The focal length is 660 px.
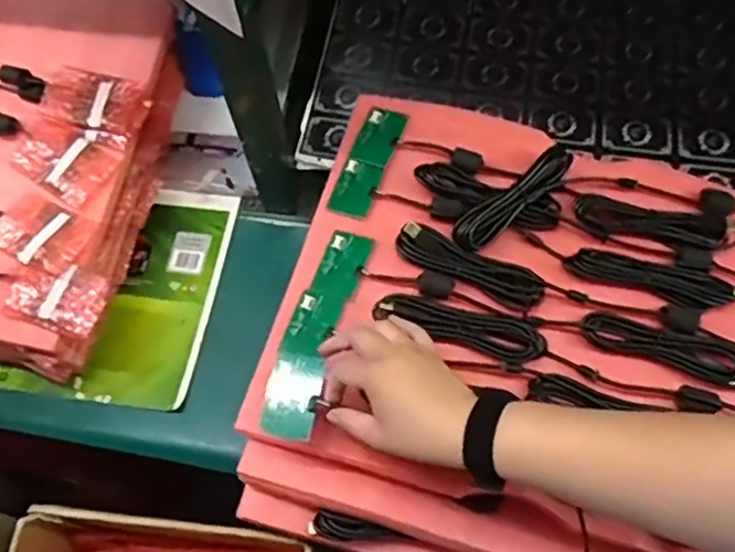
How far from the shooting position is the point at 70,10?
2.548 ft

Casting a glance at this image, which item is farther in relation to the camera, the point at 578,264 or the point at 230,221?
the point at 230,221

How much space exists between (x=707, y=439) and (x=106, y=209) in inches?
24.52

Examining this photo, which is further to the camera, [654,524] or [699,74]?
[699,74]

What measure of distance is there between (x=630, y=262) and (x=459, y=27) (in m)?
0.453

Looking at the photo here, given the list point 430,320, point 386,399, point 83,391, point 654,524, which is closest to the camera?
point 654,524

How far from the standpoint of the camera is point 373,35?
2.988 ft

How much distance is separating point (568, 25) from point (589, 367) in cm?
53.0

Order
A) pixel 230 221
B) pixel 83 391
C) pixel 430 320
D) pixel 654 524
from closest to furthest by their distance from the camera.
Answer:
1. pixel 654 524
2. pixel 430 320
3. pixel 83 391
4. pixel 230 221

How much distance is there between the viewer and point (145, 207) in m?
0.806

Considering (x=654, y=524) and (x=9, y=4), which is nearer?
(x=654, y=524)

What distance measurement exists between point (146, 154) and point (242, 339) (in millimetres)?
252

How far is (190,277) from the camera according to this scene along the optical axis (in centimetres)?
81.5

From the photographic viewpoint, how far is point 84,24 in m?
0.783

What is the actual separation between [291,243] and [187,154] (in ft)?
0.620

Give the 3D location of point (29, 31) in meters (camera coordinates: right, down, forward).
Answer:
(-0.399, -0.289, 0.783)

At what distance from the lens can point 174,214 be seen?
2.763 feet

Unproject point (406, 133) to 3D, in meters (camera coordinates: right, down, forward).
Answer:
(0.041, -0.151, 0.702)

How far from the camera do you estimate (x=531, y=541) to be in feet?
1.863

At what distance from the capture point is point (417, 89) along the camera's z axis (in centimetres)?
90.2

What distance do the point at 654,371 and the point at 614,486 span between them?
20.0cm

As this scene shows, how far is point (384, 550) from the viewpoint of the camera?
0.609 meters

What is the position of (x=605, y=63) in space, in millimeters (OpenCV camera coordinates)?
(320, -286, 892)
